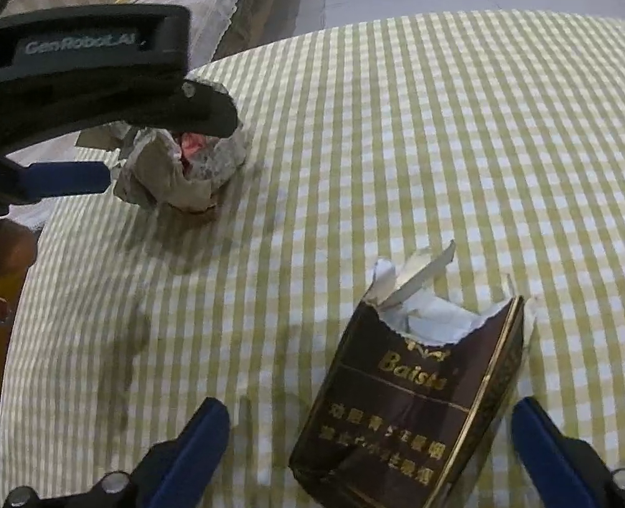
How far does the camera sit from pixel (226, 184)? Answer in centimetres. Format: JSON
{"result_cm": 18.8}
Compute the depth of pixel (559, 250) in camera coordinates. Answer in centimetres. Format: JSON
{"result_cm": 11.9}
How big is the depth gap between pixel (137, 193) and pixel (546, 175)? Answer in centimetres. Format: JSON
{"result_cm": 2.2}
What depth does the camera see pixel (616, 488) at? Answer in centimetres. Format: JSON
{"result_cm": 5.1}
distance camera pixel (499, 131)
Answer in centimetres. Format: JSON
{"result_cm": 15.3}
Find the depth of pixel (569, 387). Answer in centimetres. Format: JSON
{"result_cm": 9.6}
